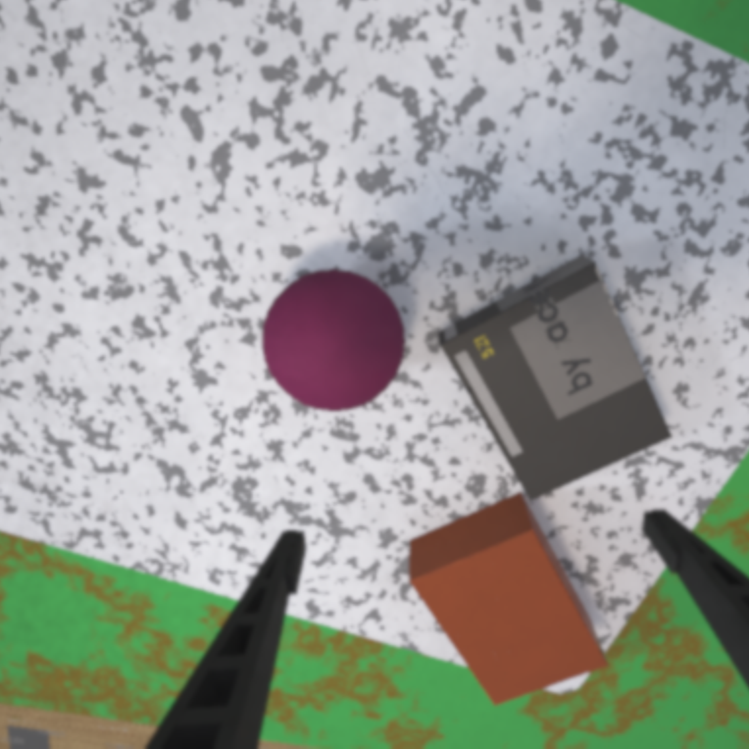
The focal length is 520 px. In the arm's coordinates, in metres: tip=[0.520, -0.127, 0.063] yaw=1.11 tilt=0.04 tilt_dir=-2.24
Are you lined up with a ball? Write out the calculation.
Ball: pixel (334, 340)
Spot straight below the gripper: (444, 346)
Offset right in the image ≈ -0.048 m
Offset up in the image ≈ 0.027 m
Image right, in the arm's axes = (cos(yaw), sin(yaw)) = (cos(1.11), sin(1.11)) = (0.445, 0.896)
Image up, in the arm's axes = (-sin(yaw), cos(yaw)) = (-0.896, 0.445)
Move = offset right · image right + offset up · image up = -0.048 · (0.445, 0.896) + 0.027 · (-0.896, 0.445) = (-0.046, -0.031) m
Goal = tip + move = (0.520, -0.127) + (-0.046, -0.031) = (0.474, -0.158) m
Length of the move = √((-0.046)² + (-0.031)²) = 0.055 m
Lined up (within 0.02 m)? 0.055 ≥ 0.02, so no
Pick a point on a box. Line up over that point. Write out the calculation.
Box: pixel (555, 379)
Spot straight below the gripper: (444, 346)
Offset right in the image ≈ 0.054 m
Offset up in the image ≈ -0.012 m
Image right, in the arm's axes = (cos(yaw), sin(yaw)) = (cos(1.11), sin(1.11)) = (0.445, 0.896)
Image up, in the arm's axes = (-sin(yaw), cos(yaw)) = (-0.896, 0.445)
Move = offset right · image right + offset up · image up = 0.054 · (0.445, 0.896) + (-0.012) · (-0.896, 0.445) = (0.035, 0.043) m
Goal = tip + move = (0.520, -0.127) + (0.035, 0.043) = (0.555, -0.084) m
Length of the move = √(0.035² + 0.043²) = 0.055 m
Lined up before the move (within 0.02 m)? 0.055 ≥ 0.02, so no
